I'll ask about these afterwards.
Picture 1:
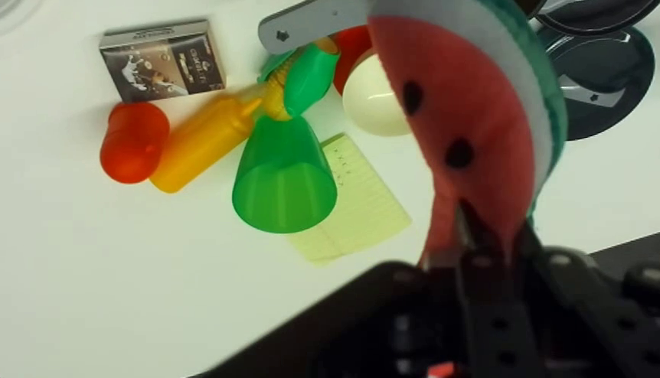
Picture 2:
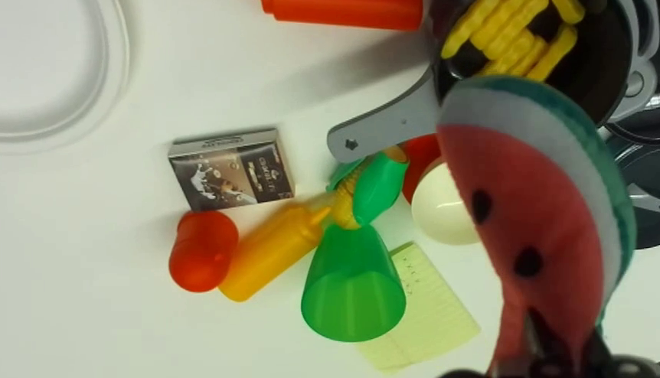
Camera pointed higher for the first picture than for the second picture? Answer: No
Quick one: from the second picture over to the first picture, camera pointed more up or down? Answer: Down
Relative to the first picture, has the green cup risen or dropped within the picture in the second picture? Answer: Dropped
